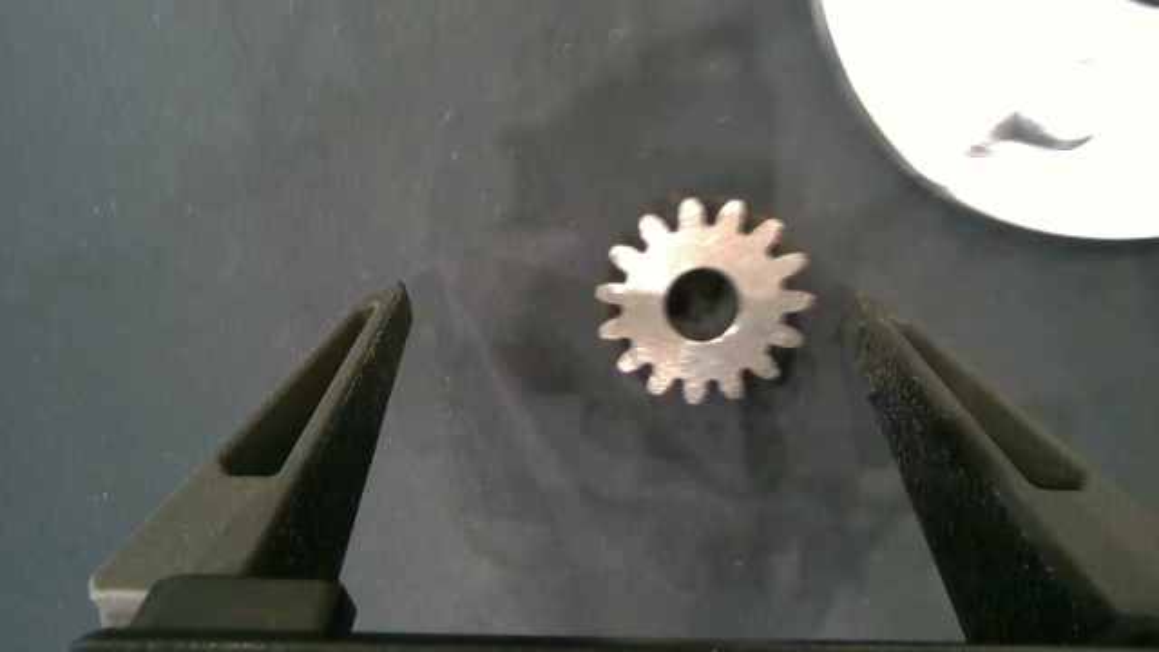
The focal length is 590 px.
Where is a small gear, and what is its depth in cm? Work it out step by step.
Pixel: (701, 252)
Opposite edges: (696, 200), (713, 381)
Size in the image = √((713 − 696)² + (381 − 200)²) = 182 px
True size ≈ 4.2 cm
Distance = focal length × true size ÷ size in the image = 590 × 4.2 ÷ 182 = 13.6 cm
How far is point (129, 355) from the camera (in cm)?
15.5
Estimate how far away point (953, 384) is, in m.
0.10
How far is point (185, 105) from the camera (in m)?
0.14
